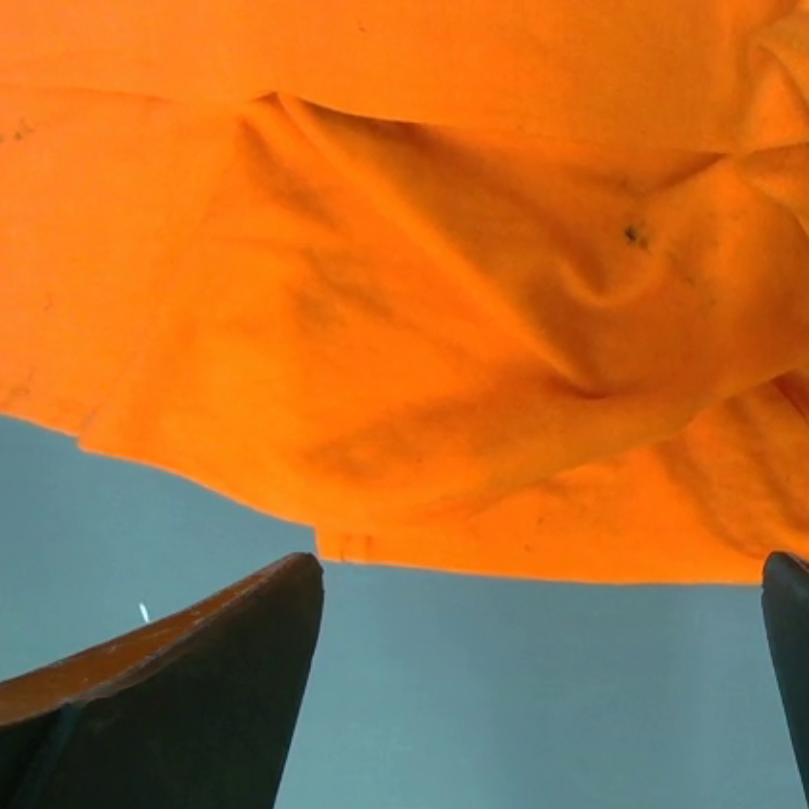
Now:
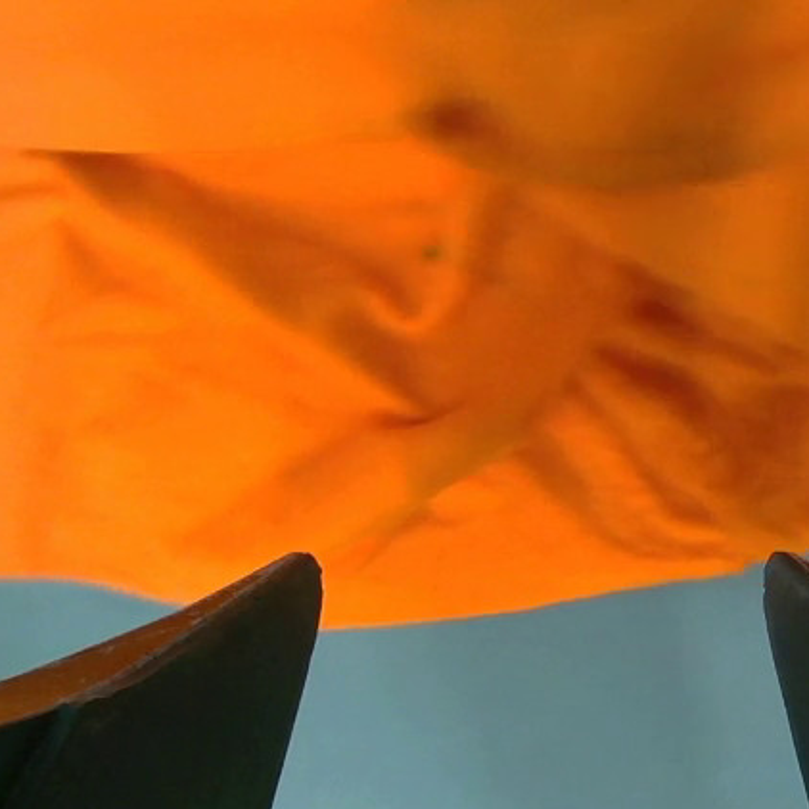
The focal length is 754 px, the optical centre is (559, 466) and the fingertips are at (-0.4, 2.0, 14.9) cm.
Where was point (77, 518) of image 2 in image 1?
[191, 412]
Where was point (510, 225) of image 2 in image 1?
[719, 233]
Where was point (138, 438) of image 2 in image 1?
[278, 347]
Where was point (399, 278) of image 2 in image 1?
[593, 253]
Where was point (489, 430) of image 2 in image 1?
[658, 416]
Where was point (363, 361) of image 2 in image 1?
[545, 326]
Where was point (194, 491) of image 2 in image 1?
[324, 411]
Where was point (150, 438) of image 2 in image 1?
[290, 350]
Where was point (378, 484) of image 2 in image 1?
[533, 444]
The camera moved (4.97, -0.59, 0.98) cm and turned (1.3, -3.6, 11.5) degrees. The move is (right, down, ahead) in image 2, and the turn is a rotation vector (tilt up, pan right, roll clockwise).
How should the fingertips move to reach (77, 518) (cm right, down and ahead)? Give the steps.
Match in image 1: (191, 412)
Lens distortion: small
Corrected for the turn = (191, 412) rotated by (-1.3, 3.6, -11.5) degrees = (246, 498)
Disparity in x = 246 - 77 = 169 px
Pixels from centre = 246 - 559 = -313 px
Depth = (focal length * move right - pixels from centre * move ahead) / disparity = (754 * 4.97 - (-313) * 0.98) / 169 = (3747.38 - (-306.74)) / 169 = 4054.12 / 169 = 24.0 cm
Right of the camera ~ -15.6 cm
Down from the camera ~ 1.7 cm
From the fingertips = (right, down, depth) - fingertips = (-15.6, 1.7, 24.0) - (-0.4, 2.0, 14.9) = (-15.2, -0.3, 9.1) cm
Would the fingertips close on that exact spot? no
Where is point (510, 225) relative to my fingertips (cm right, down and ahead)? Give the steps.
Match in image 1: (719, 233)
Lens distortion: small
Corrected for the turn = (719, 233) rotated by (-1.3, 3.6, -11.5) degrees = (719, 216)
Disparity in x = 719 - 510 = 209 px
Pixels from centre = 719 - 559 = 160 px
Depth = (focal length * move right - pixels from centre * move ahead) / disparity = (754 * 4.97 - 160 * 0.98) / 209 = (3747.38 - 156.8) / 209 = 3590.58 / 209 = 17.2 cm
Right of the camera = (x - centre x) * depth / focal length = (510 - 559) * 17.2 / 754 = -1.1 cm
Down from the camera = (y - centre y) * depth / focal length = (225 - 466) * 17.2 / 754 = -5.5 cm
From the fingertips = (right, down, depth) - fingertips = (-1.1, -5.5, 17.2) - (-0.4, 2.0, 14.9) = (-0.7, -7.5, 2.3) cm
Would the fingertips close on that exact spot? no
